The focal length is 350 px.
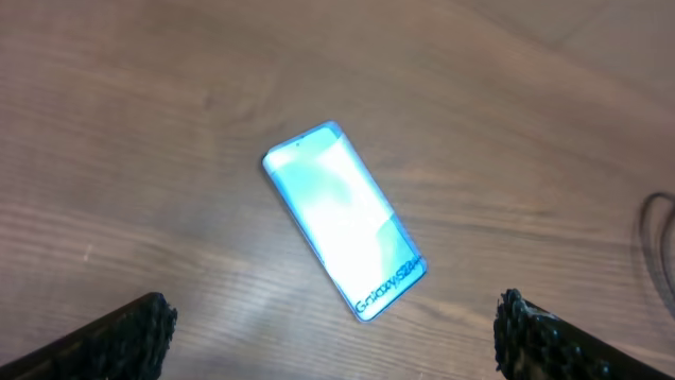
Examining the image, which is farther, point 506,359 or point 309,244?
point 309,244

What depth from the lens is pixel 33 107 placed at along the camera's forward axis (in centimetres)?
25.2

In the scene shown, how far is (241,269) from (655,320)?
45.1 cm

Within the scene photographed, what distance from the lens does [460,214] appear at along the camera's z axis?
0.34 metres

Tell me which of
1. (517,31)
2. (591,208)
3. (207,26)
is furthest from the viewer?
(517,31)

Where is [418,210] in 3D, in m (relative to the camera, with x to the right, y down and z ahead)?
(0.077, 0.020, 0.327)

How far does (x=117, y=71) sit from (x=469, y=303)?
363 mm

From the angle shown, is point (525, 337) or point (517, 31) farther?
point (517, 31)

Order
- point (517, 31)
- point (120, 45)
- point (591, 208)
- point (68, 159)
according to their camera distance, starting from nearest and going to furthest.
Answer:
point (68, 159), point (120, 45), point (591, 208), point (517, 31)

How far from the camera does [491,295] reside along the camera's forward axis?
323 millimetres

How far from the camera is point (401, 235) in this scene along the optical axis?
303mm

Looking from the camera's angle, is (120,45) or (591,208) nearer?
(120,45)

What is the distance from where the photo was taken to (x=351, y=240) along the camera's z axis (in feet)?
0.94

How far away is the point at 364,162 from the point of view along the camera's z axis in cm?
32.5

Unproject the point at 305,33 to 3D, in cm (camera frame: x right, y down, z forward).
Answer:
(-3.3, -16.1, 35.3)

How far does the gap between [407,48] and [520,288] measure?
28.2 centimetres

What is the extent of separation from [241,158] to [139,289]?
0.401 feet

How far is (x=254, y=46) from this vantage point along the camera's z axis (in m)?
0.33

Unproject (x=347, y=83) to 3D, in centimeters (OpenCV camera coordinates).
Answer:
(1.0, -10.8, 34.9)

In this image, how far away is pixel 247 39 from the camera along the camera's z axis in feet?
1.08

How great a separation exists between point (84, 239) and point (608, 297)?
0.49 m

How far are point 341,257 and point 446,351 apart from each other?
0.405 feet

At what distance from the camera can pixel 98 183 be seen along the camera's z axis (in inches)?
9.82
